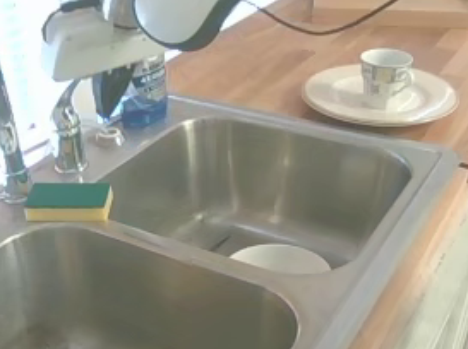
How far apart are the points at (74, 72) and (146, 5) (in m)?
0.194
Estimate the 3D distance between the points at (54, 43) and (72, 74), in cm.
5.0
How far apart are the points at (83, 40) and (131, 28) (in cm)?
5.6
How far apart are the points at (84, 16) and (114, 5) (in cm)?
3.8
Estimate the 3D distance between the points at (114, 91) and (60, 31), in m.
0.142
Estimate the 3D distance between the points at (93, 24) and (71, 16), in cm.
2.6
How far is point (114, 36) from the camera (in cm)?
77.9
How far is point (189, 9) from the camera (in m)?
0.600
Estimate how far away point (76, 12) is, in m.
0.734
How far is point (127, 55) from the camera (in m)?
0.813
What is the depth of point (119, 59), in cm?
80.8
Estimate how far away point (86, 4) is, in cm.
73.2
